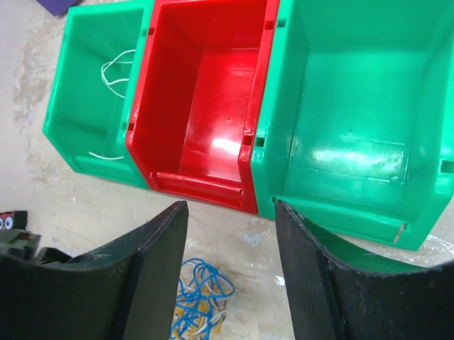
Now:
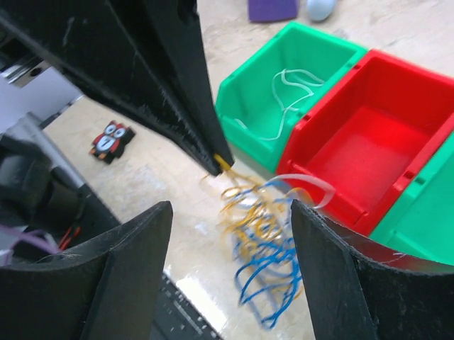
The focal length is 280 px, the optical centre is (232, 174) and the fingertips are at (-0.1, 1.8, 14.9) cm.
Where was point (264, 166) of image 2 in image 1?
[139, 186]
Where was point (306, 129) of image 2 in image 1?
[140, 137]
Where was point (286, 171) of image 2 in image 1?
[156, 184]
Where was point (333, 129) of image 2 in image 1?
[185, 103]
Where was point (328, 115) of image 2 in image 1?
[160, 101]
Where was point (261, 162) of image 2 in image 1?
[134, 185]
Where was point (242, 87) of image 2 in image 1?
[72, 114]
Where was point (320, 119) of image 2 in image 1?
[151, 113]
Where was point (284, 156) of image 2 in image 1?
[143, 171]
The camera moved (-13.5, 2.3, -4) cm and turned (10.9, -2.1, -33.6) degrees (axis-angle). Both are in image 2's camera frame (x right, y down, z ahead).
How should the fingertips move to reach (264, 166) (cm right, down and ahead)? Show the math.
Match in image 1: (139, 186)
Lens distortion: small
Without the rotation = (139, 186) rotated by (-10.9, 2.1, 33.6) degrees = (143, 186)
Parallax in x = 143 − 264 = -121 px
Pixels from centre = 143 − 232 = -89 px
Depth = (focal length × move right − pixels from centre × move ahead) ÷ parallax = (280 × (-13.5) − (-89) × (-4)) ÷ (-121) = (-3780 − 356) ÷ (-121) = -4136 ÷ (-121) = 34.2 cm
Right of the camera = (x − centre x) × depth ÷ focal length = (264 − 232) × 34.2 ÷ 280 = 3.9 cm
Down from the camera = (y − centre y) × depth ÷ focal length = (166 − 174) × 34.2 ÷ 280 = -1.0 cm
Offset = (right, down, depth) − fingertips = (3.9, -1.0, 34.2) − (-0.1, 1.8, 14.9) = (4.0, -2.8, 19.3) cm
Would closing now pinch that exact spot? no
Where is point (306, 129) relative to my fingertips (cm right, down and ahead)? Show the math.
Match in image 1: (140, 137)
Lens distortion: small
Without the rotation = (140, 137) rotated by (-10.9, 2.1, 33.6) degrees = (172, 147)
Parallax in x = 172 − 306 = -134 px
Pixels from centre = 172 − 232 = -60 px
Depth = (focal length × move right − pixels from centre × move ahead) ÷ parallax = (280 × (-13.5) − (-60) × (-4)) ÷ (-134) = (-3780 − 240) ÷ (-134) = -4020 ÷ (-134) = 30.0 cm
Right of the camera = (x − centre x) × depth ÷ focal length = (306 − 232) × 30.0 ÷ 280 = 7.9 cm
Down from the camera = (y − centre y) × depth ÷ focal length = (129 − 174) × 30.0 ÷ 280 = -4.8 cm
Offset = (right, down, depth) − fingertips = (7.9, -4.8, 30.0) − (-0.1, 1.8, 14.9) = (8.0, -6.6, 15.1) cm
Would closing now pinch that exact spot? no
